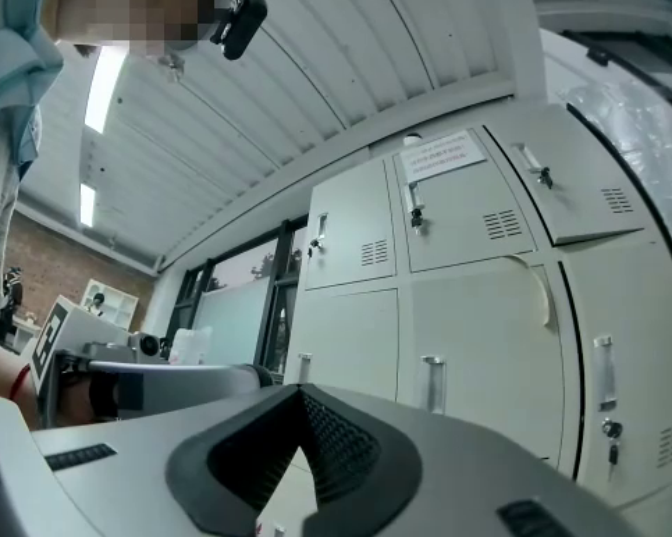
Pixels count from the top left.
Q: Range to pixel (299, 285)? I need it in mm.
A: It's roughly 601mm from the lens.
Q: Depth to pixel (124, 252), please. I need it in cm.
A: Estimated at 274.7cm.
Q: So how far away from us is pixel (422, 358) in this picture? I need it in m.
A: Approximately 0.353m.
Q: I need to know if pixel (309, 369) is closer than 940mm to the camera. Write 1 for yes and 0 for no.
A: 1
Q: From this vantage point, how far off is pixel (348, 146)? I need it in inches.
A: Approximately 59.8in.
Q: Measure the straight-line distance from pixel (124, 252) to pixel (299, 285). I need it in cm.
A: approx 436.9cm
